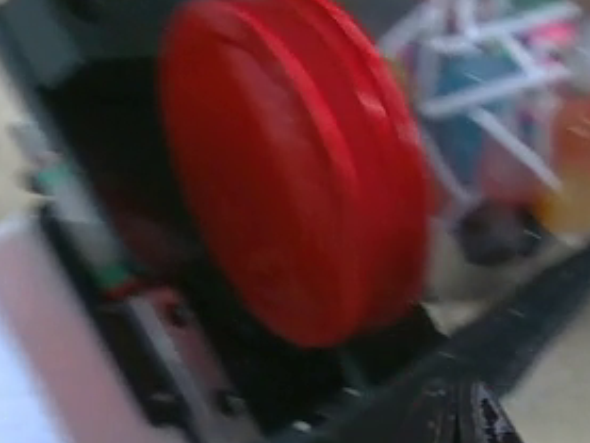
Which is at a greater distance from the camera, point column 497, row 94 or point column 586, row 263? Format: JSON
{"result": "point column 586, row 263"}
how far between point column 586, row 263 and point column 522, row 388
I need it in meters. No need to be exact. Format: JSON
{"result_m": 0.09}
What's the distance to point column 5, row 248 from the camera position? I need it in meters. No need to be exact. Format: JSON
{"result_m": 0.16}
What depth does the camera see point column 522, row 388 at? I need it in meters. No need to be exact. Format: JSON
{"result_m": 0.26}
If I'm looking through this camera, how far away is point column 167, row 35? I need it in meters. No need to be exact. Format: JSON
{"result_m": 0.18}
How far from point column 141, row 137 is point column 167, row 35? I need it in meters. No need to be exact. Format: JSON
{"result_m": 0.02}
